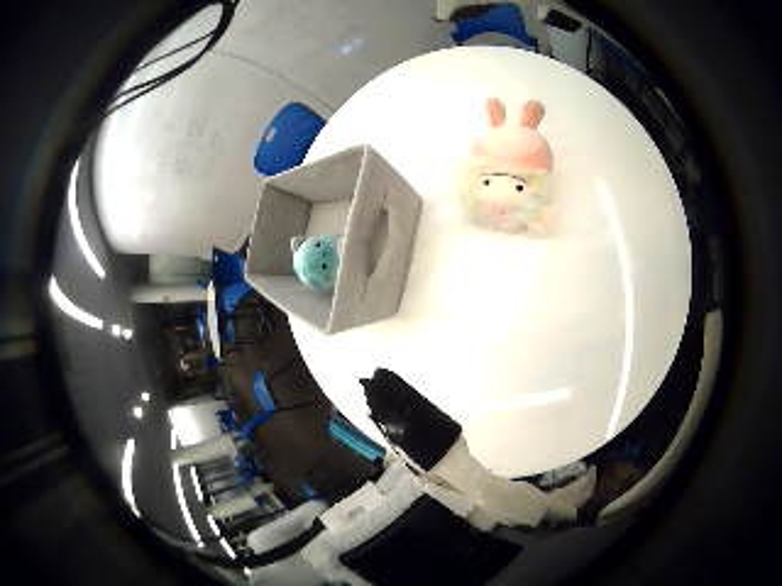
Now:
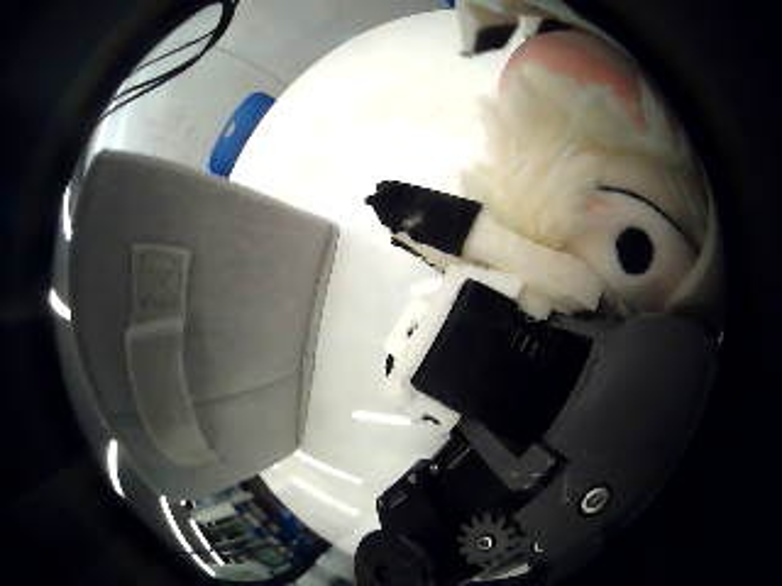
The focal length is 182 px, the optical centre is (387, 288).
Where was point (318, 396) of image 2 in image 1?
[417, 268]
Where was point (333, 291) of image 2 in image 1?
[425, 221]
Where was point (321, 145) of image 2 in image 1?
[404, 161]
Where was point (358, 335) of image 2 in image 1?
[437, 234]
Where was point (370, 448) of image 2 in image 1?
[444, 283]
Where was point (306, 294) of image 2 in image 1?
[415, 221]
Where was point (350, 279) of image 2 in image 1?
[432, 215]
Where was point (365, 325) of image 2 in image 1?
[440, 229]
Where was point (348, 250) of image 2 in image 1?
[430, 205]
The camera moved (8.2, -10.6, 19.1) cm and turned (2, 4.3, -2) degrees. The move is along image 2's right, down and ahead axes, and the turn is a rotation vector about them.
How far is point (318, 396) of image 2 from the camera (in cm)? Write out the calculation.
Same point in image 1: (417, 268)
Lens distortion: too large to triangulate
Depth by eye ≈ 12.3 cm
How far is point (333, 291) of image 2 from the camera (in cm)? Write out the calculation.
Same point in image 1: (425, 221)
Lens distortion: small
Without the rotation = (425, 221) rotated by (-2, -4.3, 2) degrees = (413, 230)
Disparity in x = 413 - 333 = 80 px
Pixels from centre = 413 - 387 = 26 px
Depth = (focal length × move right - pixels from centre × move ahead) / disparity = (182 × 8.2 - 26 × 19.1) / 80 = (1492.4 - 496.6) / 80 = 995.8 / 80 = 12.4 cm
